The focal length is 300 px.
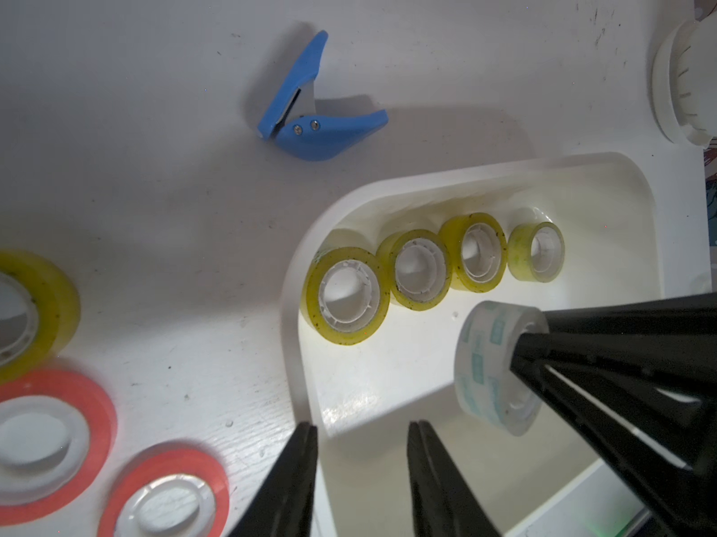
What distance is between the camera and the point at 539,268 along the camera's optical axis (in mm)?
221

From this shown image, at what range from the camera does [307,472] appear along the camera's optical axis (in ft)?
0.275

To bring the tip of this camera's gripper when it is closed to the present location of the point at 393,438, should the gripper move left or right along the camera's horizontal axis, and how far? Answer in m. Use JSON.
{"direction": "right", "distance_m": 0.020}

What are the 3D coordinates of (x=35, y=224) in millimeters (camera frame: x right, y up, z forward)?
(-132, 17, 127)

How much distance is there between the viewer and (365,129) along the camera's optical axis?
157 mm

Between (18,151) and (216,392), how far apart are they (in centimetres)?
12.5

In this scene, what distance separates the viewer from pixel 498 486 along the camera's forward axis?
166 millimetres

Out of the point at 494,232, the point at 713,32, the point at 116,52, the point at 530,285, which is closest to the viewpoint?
the point at 116,52

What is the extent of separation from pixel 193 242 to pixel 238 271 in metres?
0.024

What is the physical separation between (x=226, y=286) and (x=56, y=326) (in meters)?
0.062

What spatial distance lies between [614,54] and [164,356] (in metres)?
0.424

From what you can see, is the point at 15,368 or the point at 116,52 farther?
the point at 116,52

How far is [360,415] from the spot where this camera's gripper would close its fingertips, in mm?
94

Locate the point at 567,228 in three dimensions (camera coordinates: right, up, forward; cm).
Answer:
(16.6, 3.0, 23.4)

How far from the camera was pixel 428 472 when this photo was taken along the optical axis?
2.96 inches

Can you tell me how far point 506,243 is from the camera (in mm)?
201

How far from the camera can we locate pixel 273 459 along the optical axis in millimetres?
166

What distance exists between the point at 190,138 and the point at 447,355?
0.631 ft

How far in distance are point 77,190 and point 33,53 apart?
2.07 inches

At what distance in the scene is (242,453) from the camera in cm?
16.0

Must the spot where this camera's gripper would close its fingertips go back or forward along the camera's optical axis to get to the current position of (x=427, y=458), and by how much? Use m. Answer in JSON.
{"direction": "back", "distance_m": 0.018}

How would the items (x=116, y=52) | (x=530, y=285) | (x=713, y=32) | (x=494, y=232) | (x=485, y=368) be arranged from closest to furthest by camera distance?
1. (x=485, y=368)
2. (x=116, y=52)
3. (x=494, y=232)
4. (x=530, y=285)
5. (x=713, y=32)

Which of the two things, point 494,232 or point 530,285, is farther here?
point 530,285

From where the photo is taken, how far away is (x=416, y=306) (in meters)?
0.175

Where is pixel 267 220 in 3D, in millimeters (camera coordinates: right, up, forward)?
(-48, 24, 161)

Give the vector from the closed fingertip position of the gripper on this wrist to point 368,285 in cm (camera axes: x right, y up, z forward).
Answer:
(0.3, 4.0, 7.1)

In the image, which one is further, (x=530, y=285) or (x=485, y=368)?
(x=530, y=285)
